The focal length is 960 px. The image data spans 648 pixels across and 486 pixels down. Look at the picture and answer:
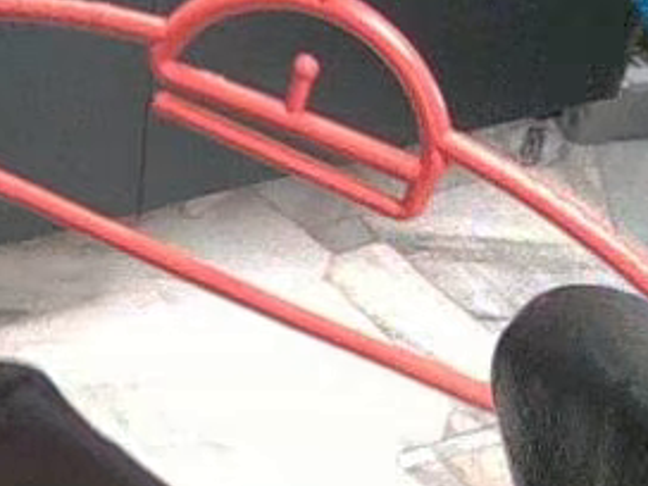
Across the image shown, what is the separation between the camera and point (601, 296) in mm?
98

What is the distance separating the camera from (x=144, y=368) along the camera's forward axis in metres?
1.098

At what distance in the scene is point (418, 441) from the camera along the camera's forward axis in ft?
3.581

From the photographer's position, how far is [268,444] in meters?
1.045

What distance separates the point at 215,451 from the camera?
3.361 feet

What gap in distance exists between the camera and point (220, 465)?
1.011 metres
